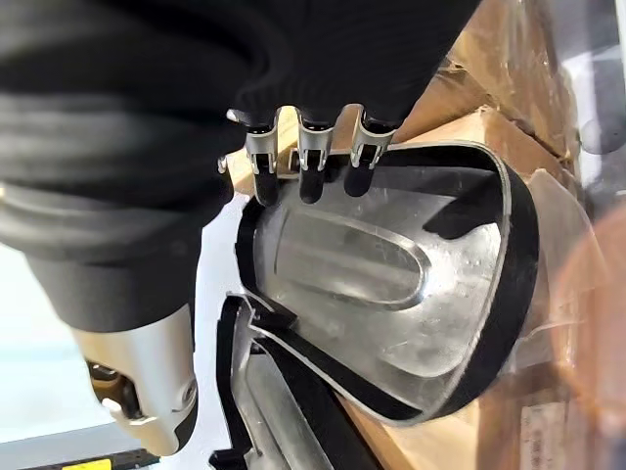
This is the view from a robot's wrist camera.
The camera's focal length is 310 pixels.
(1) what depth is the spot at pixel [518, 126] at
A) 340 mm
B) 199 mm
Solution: A)
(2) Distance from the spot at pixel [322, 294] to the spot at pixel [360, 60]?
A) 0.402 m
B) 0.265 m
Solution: B)
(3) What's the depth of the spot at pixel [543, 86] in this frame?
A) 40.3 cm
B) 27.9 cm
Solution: A)
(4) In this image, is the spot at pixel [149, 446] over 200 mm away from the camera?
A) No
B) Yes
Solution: A)
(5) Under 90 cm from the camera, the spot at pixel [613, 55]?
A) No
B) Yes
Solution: B)
